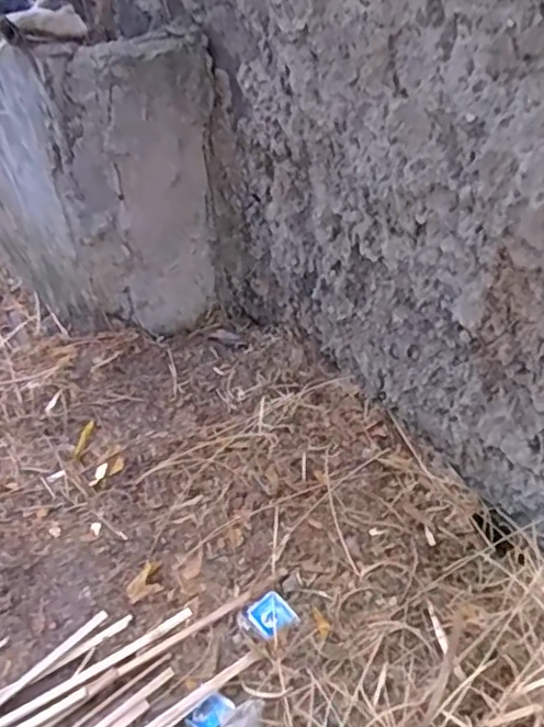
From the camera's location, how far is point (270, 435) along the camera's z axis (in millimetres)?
1269

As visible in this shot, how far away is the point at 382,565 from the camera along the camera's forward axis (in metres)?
1.084

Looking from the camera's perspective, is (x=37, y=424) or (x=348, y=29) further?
(x=37, y=424)

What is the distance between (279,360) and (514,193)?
58.2 cm

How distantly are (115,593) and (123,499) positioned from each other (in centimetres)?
18.2

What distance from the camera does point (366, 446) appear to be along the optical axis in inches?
49.58

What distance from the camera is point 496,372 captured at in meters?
1.069

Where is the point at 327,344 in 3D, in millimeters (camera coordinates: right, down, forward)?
(108, -34, 1360)

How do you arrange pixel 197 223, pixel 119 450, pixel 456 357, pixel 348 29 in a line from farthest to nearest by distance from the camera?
pixel 197 223 > pixel 119 450 > pixel 456 357 > pixel 348 29

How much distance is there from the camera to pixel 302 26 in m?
1.080

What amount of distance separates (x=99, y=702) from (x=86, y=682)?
0.038 m

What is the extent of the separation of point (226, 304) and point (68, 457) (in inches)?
18.67

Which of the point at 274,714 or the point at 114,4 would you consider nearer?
the point at 274,714

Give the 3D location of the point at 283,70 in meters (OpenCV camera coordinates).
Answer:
(0.018, -0.453, 1.132)

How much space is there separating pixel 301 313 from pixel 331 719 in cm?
74.6

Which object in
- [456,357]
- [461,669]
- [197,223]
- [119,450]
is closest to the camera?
[461,669]

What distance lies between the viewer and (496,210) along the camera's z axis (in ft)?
3.133

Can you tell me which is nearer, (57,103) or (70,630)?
(70,630)

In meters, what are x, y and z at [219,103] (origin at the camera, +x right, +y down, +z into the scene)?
(-0.093, -0.461, 1.294)

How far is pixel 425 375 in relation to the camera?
1193 millimetres

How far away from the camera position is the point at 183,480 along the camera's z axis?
1.241 metres

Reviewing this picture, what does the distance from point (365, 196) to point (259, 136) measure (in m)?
0.247

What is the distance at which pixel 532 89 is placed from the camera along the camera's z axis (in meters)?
0.862
